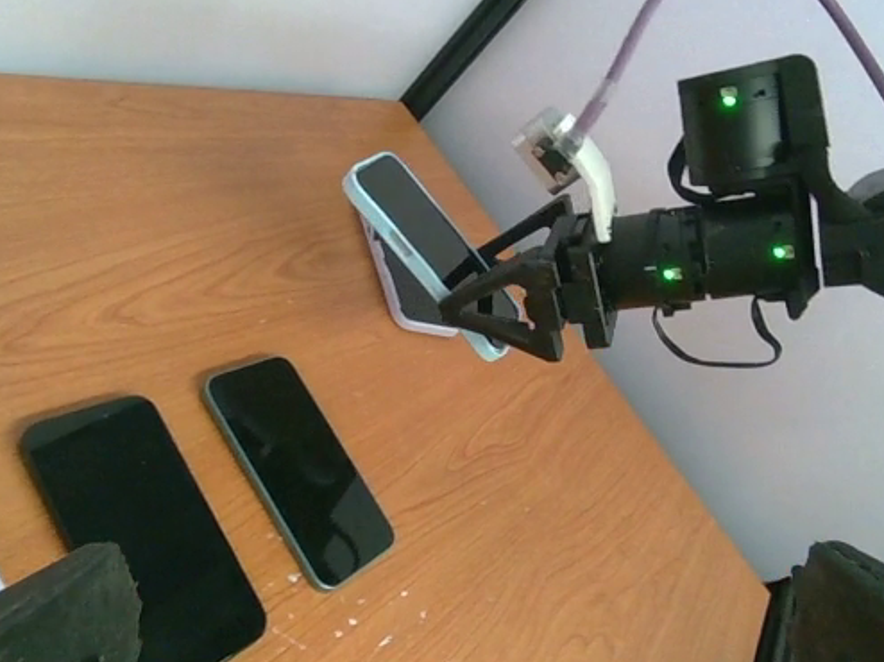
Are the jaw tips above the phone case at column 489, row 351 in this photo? No.
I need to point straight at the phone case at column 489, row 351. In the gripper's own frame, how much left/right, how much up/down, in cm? Move 1.8 cm right and 11.6 cm down.
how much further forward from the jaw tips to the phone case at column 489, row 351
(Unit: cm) Still 30.7 cm.
